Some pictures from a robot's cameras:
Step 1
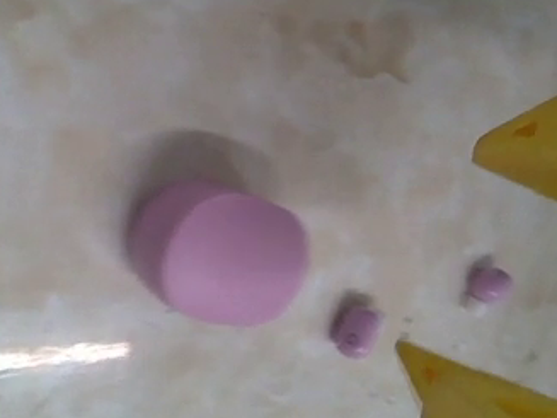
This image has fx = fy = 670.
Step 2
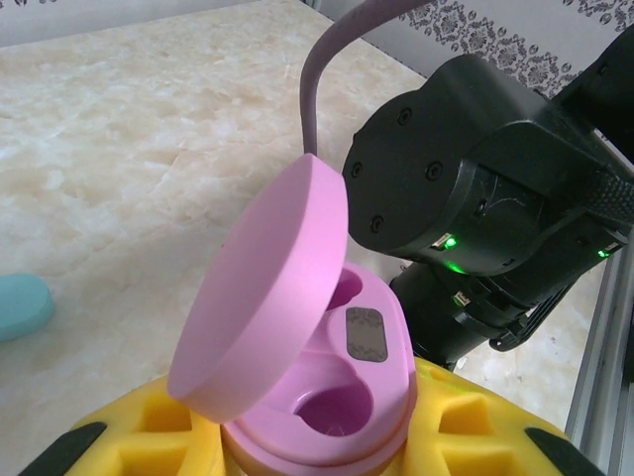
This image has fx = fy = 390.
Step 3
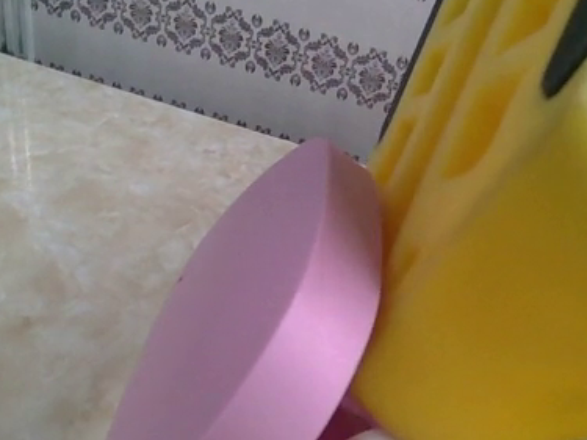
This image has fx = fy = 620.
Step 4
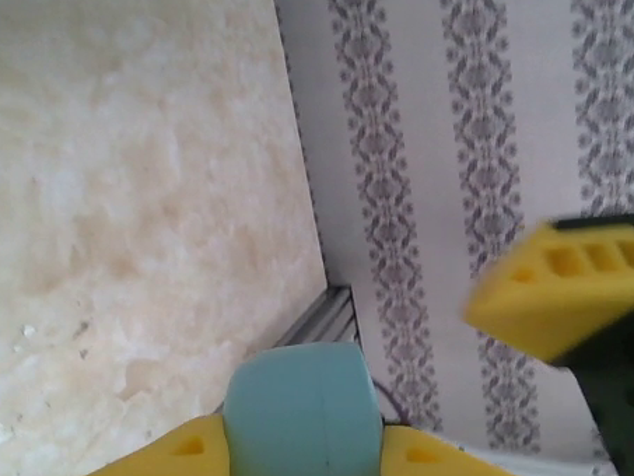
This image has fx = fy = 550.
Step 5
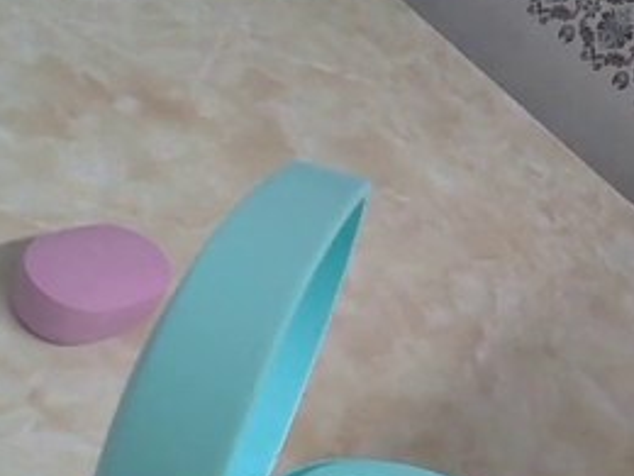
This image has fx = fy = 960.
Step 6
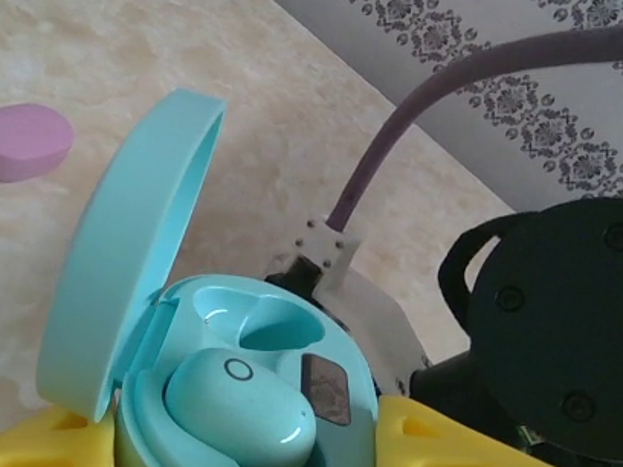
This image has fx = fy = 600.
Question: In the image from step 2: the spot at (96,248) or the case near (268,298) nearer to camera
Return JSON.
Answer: {"result": "case near (268,298)"}

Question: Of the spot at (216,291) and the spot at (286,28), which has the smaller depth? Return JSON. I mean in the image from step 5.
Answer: {"result": "spot at (216,291)"}

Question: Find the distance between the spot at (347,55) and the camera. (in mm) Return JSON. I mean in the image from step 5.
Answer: {"result_mm": 672}

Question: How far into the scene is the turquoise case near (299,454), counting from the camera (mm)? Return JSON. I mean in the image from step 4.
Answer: {"result_mm": 81}

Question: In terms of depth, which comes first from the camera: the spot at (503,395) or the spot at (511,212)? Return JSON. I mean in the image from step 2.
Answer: {"result": "spot at (511,212)"}

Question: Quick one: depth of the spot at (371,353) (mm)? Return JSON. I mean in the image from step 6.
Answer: {"result_mm": 238}

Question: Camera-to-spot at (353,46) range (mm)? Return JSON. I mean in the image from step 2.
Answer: {"result_mm": 700}

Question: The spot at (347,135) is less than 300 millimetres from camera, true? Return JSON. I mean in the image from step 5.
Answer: {"result": false}

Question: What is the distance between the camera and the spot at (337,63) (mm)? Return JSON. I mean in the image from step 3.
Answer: {"result_mm": 743}

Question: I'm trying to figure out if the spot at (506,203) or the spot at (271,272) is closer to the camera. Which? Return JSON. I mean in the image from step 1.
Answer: {"result": "spot at (271,272)"}

